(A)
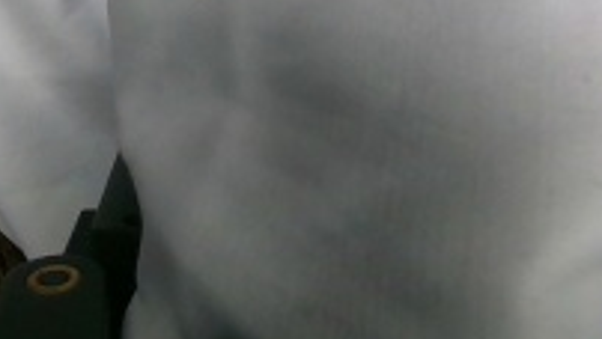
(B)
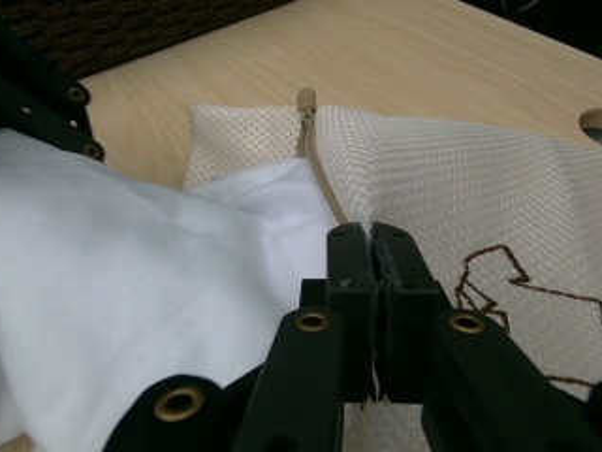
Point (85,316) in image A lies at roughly 7 cm from the camera.
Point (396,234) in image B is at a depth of 10 cm.
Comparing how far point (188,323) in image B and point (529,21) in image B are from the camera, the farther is point (529,21) in image B.
